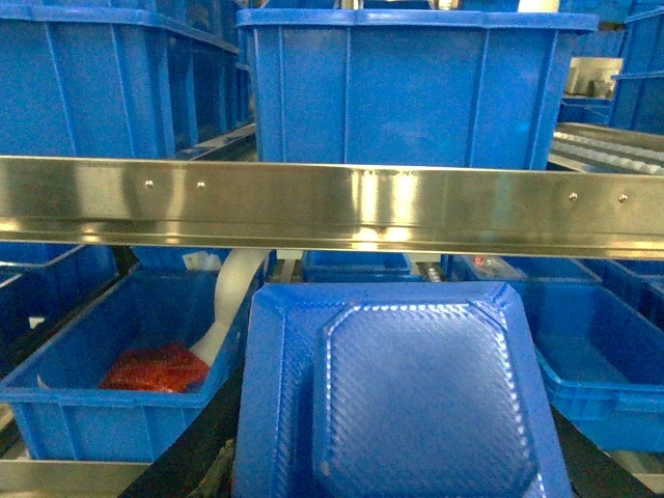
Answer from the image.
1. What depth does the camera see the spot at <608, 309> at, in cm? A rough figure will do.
109 centimeters
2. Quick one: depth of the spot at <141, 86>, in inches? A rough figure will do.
18 inches
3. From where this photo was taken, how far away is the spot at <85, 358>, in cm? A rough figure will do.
87 centimeters
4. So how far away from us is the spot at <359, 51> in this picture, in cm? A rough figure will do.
41 centimeters
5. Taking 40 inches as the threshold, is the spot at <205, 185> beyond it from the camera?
Nope
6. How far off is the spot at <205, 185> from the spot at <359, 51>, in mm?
202 millimeters
